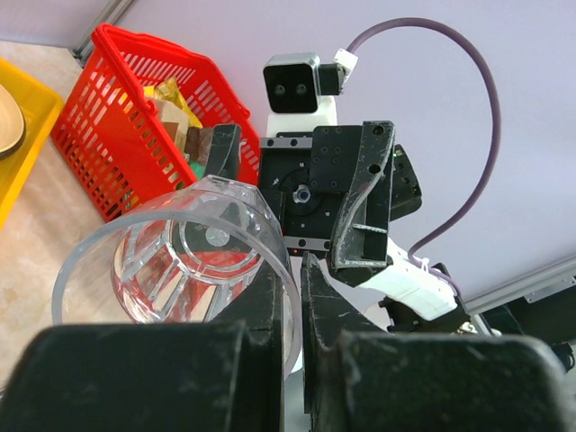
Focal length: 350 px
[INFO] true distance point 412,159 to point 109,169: 60 centimeters
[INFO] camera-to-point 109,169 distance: 59 centimeters
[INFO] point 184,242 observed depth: 19 centimeters
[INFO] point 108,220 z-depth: 62 centimeters
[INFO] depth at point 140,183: 57 centimeters
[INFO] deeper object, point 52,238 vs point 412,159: Point 412,159
